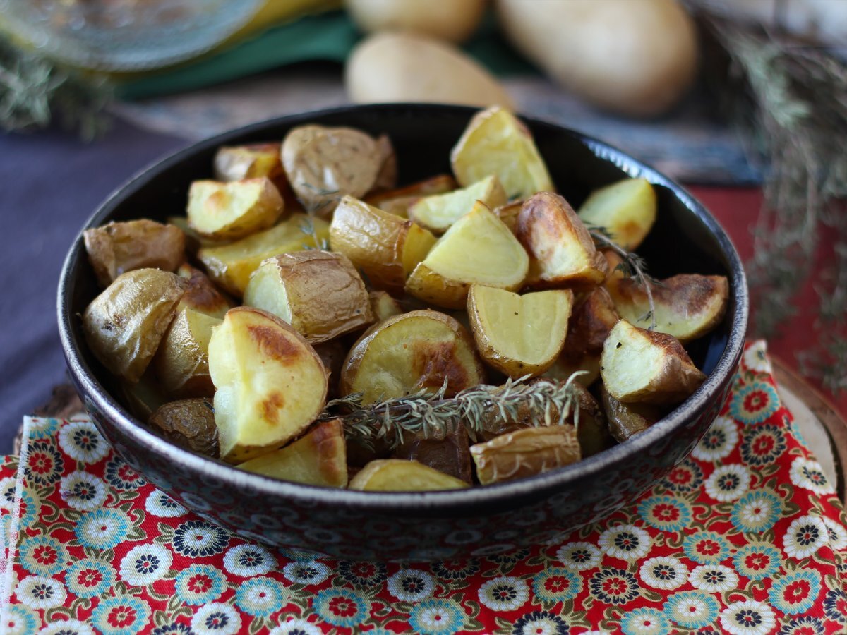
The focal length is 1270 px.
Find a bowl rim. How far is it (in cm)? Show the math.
Position in the image: (402, 499)
Edge pixels: (62, 342), (742, 347)
Apparent size = sqrt((742 - 62)**2 + (347 - 342)**2) = 680 px
Physical size ~ 20.5 cm
Depth = focal length * physical size / apparent size = 1270 * 20.5 / 680 = 38.3 cm
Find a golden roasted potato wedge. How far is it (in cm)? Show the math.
Position in the image: (262, 382)
Edge pixels: (261, 310), (264, 452)
Apparent size = sqrt((264 - 261)**2 + (452 - 310)**2) = 142 px
Physical size ~ 4.3 cm
Depth = focal length * physical size / apparent size = 1270 * 4.3 / 142 = 38.5 cm
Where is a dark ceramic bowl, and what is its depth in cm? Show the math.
Position in the image: (419, 511)
Edge pixels: (84, 394), (740, 343)
Apparent size = sqrt((740 - 84)**2 + (394 - 343)**2) = 658 px
Physical size ~ 19.9 cm
Depth = focal length * physical size / apparent size = 1270 * 19.9 / 658 = 38.4 cm
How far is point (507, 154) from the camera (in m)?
0.502
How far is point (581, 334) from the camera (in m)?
0.432
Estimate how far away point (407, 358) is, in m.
0.414
